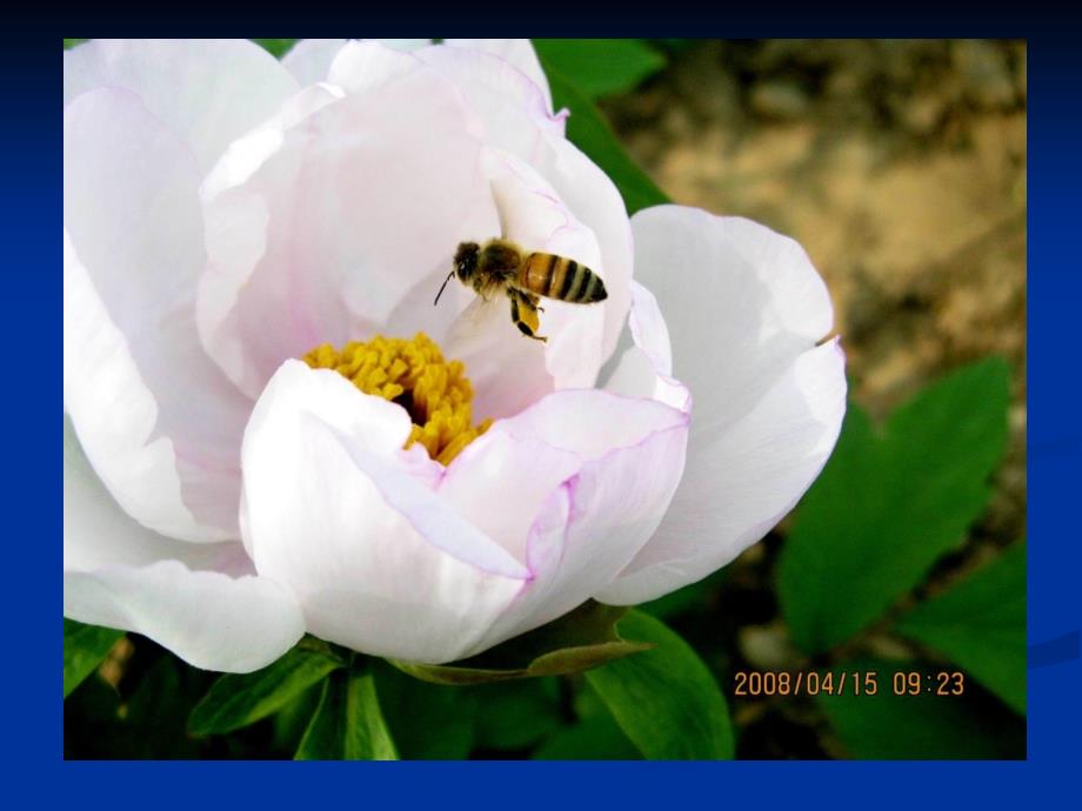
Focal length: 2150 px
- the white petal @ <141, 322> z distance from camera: 9 inches
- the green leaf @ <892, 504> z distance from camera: 12 inches
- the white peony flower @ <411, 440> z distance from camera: 9 inches
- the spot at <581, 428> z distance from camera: 8 inches
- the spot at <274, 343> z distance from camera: 10 inches
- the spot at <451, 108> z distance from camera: 9 inches
